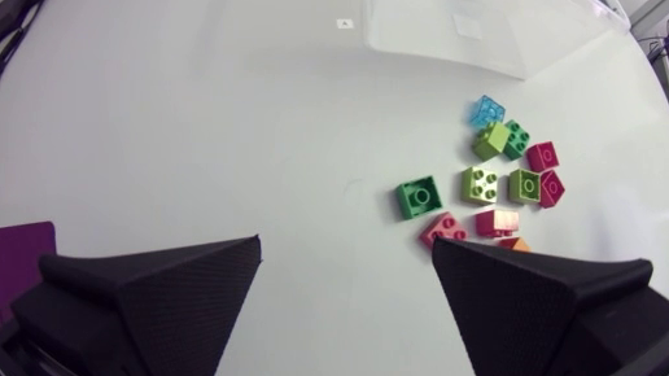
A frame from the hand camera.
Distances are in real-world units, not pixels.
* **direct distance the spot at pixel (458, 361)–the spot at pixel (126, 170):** 384 mm
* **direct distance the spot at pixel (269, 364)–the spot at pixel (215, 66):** 298 mm
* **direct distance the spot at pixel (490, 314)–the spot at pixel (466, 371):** 248 mm
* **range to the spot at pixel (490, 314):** 67 mm
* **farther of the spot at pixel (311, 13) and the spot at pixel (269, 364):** the spot at pixel (311, 13)
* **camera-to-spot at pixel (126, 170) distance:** 245 mm
